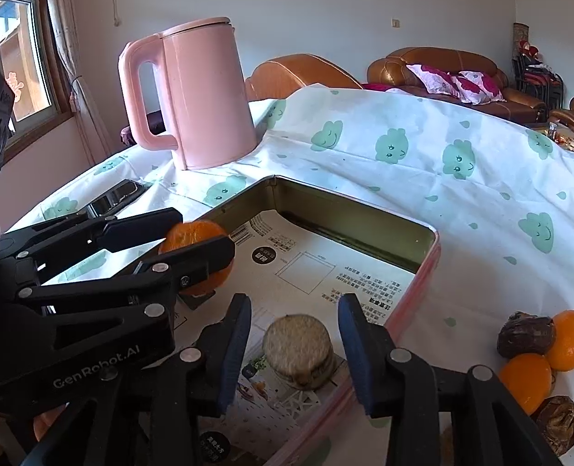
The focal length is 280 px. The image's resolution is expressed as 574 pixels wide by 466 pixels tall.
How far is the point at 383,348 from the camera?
76mm

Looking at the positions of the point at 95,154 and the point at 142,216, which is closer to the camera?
the point at 142,216

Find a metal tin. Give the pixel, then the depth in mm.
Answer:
(427, 234), 159 mm

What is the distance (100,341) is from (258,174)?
11.14 inches

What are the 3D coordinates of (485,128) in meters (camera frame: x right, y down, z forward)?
(0.253, -0.134, 0.276)

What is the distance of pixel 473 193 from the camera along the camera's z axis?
254 millimetres

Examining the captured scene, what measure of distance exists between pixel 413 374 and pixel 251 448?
0.333 ft

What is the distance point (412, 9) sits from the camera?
78.35 inches

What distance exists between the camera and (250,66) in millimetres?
2028

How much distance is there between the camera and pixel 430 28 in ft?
7.017

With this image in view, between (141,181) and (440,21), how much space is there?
11.224 feet

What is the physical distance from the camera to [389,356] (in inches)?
2.72

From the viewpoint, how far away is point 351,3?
1881 mm

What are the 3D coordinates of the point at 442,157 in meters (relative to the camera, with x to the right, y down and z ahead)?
(0.193, -0.094, 0.303)

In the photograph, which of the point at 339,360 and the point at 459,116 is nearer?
the point at 339,360

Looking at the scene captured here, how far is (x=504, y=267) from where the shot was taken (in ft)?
0.569

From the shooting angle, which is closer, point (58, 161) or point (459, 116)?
point (459, 116)

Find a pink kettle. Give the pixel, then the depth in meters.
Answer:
(197,97), 0.336 meters

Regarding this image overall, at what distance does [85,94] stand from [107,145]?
0.434m
